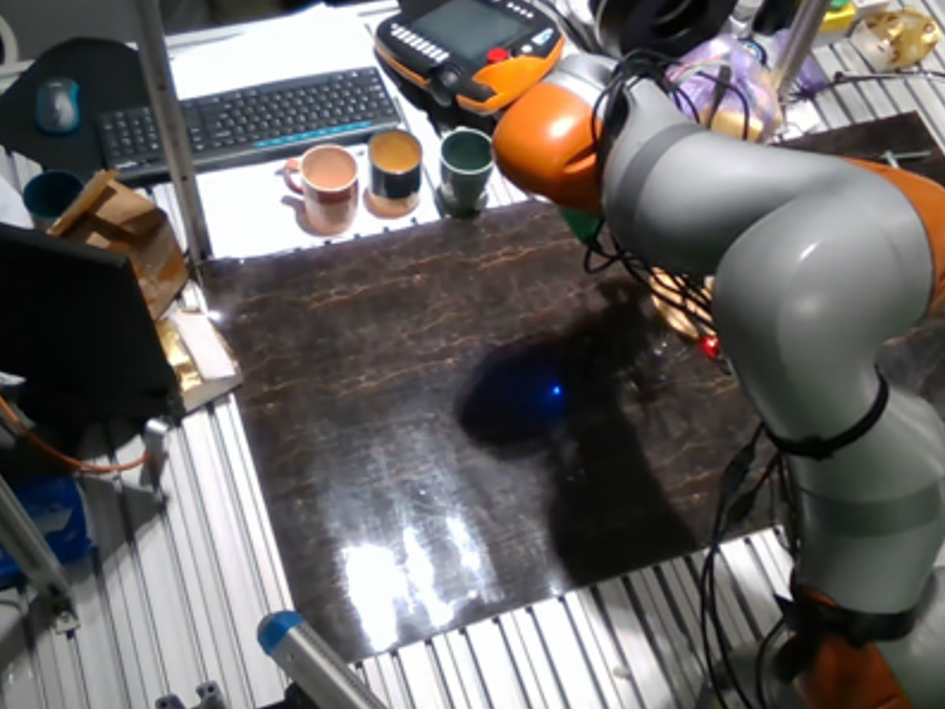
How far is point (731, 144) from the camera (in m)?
0.957
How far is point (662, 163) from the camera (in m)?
0.966
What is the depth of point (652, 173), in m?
0.969
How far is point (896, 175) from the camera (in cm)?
87.4
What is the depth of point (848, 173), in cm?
88.3
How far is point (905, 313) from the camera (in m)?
0.839
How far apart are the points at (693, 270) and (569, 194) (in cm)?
20.6
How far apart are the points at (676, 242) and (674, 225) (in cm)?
1.6
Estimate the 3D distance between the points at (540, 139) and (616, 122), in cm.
8.8
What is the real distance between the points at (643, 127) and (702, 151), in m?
0.079
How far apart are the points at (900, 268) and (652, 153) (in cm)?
26.2
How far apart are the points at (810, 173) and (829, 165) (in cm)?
1.7
